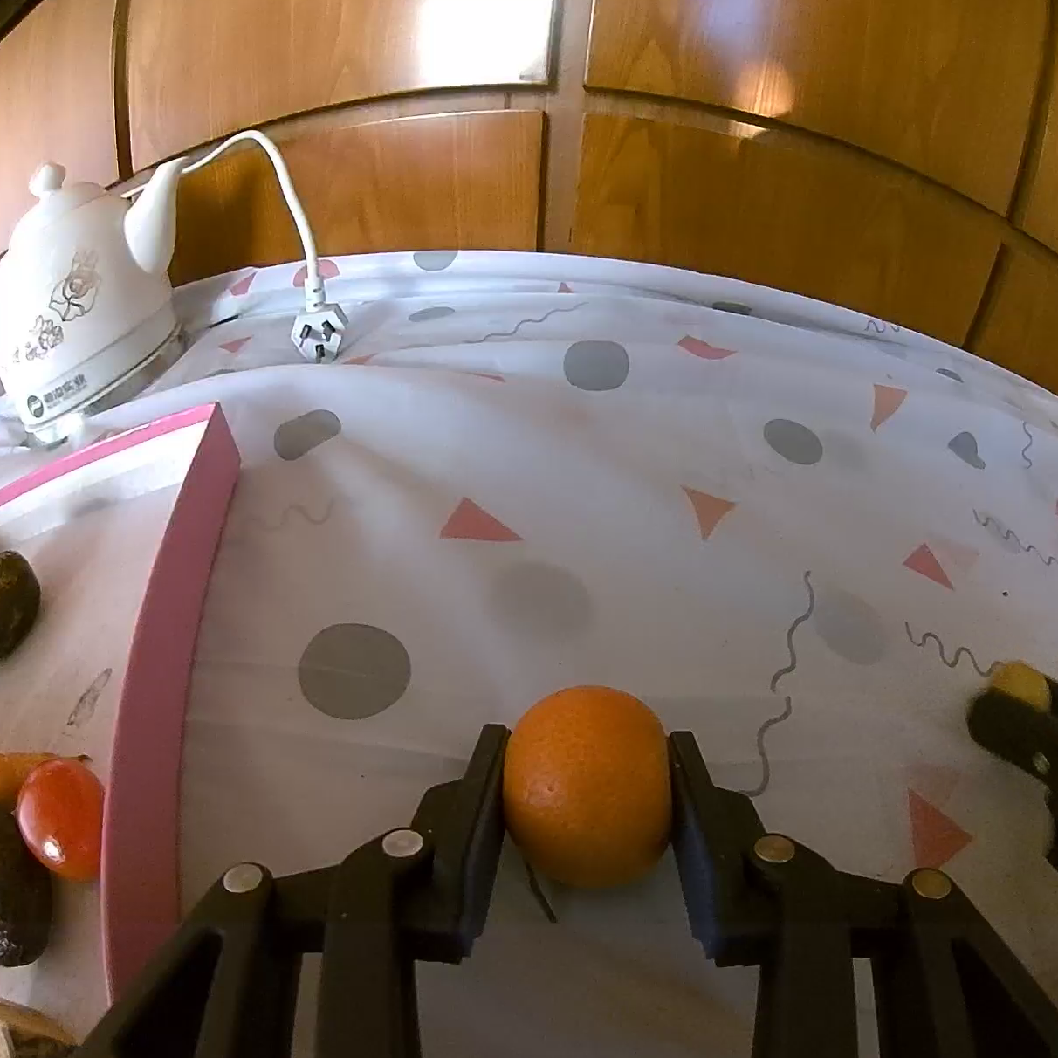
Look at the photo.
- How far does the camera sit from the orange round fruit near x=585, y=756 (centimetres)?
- around 9.3cm
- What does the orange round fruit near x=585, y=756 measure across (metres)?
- around 0.031m
